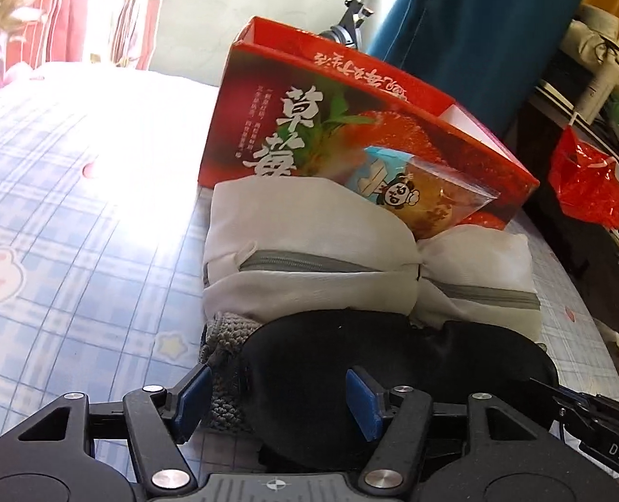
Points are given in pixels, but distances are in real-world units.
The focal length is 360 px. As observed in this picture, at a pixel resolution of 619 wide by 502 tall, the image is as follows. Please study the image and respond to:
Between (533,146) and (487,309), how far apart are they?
72.6 cm

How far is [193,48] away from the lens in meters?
1.71

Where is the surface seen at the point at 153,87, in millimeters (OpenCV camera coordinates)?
(-211, -237, 438)

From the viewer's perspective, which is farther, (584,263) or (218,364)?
(584,263)

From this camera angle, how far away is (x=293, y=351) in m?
0.16

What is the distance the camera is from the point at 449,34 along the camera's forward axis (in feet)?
1.61

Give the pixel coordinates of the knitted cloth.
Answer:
[226,348]

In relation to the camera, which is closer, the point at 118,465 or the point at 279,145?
the point at 118,465

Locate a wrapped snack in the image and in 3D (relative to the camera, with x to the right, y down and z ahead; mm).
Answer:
(424, 193), at (79, -40, 240)

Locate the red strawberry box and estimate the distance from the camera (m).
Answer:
(332, 121), 0.266 m

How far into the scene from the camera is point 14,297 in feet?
0.53

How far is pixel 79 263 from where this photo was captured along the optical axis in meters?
0.20

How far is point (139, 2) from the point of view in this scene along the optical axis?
0.65m

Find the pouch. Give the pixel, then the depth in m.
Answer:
(313, 261), 0.202 m

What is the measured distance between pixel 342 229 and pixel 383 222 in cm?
3.5

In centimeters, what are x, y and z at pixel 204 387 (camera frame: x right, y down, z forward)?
(-3.8, 5.0, 12.2)

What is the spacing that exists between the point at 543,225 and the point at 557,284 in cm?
31.6

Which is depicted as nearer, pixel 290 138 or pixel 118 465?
pixel 118 465

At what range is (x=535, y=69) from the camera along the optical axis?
0.48m

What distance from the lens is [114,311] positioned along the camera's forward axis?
0.18 metres

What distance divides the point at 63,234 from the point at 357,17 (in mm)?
1727
